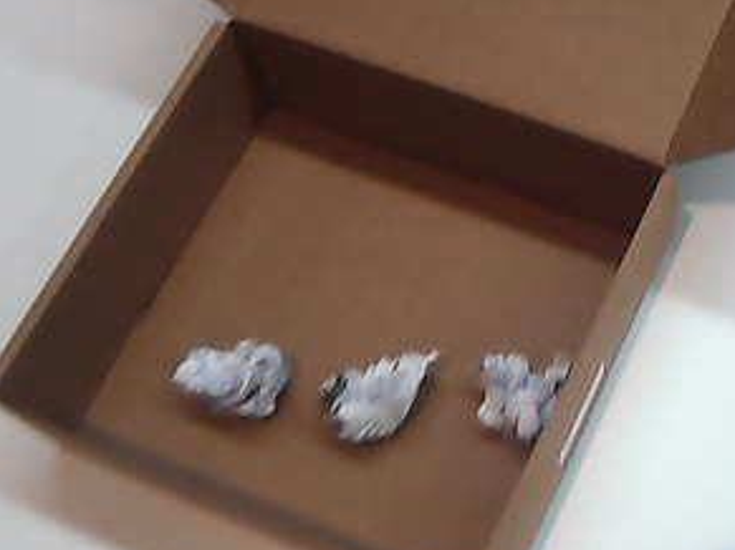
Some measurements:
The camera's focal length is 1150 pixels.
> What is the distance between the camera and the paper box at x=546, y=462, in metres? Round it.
0.39
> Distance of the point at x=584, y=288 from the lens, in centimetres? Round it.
47
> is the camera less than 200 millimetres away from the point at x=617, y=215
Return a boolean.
false
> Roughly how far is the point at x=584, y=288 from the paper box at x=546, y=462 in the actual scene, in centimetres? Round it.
11
